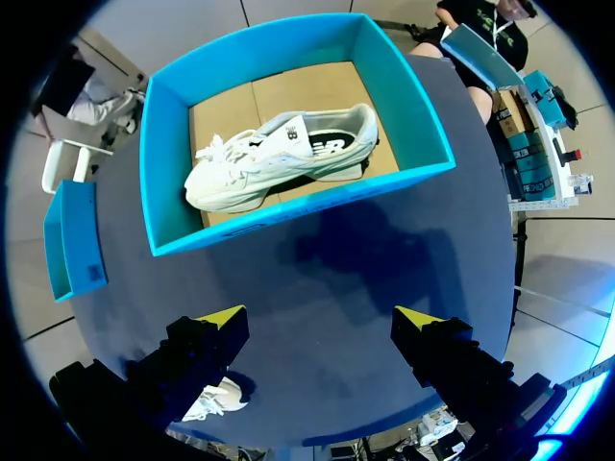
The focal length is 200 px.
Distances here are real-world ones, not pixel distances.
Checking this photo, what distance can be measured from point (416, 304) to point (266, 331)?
0.28m

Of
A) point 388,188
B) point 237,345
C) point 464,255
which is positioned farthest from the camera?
point 464,255

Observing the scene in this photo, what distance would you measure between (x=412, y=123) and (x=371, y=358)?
417 millimetres

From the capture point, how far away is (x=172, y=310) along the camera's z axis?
0.32 meters

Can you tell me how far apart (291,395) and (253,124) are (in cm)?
55.1

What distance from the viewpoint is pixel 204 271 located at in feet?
1.04

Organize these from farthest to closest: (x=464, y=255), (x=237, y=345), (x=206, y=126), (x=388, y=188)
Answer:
1. (x=464, y=255)
2. (x=206, y=126)
3. (x=388, y=188)
4. (x=237, y=345)

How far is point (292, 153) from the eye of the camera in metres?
0.20

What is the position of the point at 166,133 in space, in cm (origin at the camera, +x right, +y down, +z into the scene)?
(-24.6, -16.4, 22.2)

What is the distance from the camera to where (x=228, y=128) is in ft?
0.99

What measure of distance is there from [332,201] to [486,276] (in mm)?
417

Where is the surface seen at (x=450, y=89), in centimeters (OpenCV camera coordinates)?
(31.8, -36.0, 32.0)

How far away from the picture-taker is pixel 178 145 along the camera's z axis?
10.18 inches

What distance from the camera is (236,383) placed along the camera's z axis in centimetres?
33.3

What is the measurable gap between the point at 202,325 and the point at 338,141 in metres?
0.28

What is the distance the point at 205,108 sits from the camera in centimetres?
29.5

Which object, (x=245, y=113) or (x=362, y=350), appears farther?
(x=362, y=350)

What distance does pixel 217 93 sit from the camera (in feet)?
0.95

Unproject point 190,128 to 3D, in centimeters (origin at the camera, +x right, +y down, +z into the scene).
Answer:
(-25.6, -21.3, 29.6)

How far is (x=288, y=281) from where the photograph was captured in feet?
1.07

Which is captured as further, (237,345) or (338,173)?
(338,173)

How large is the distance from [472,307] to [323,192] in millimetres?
433

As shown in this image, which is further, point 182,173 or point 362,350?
point 362,350
